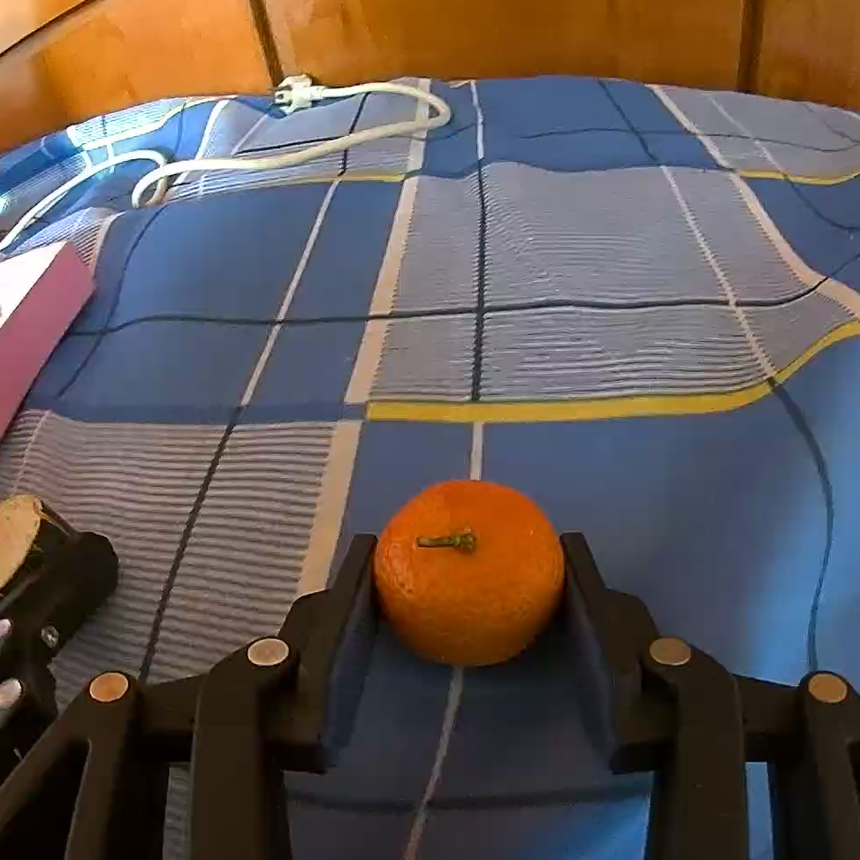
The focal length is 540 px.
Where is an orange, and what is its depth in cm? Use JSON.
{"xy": [468, 572], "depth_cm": 9.6}
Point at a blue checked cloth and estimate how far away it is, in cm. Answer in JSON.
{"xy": [655, 280], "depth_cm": 19.7}
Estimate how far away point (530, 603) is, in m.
0.096
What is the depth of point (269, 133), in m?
0.326
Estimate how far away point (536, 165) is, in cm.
26.1
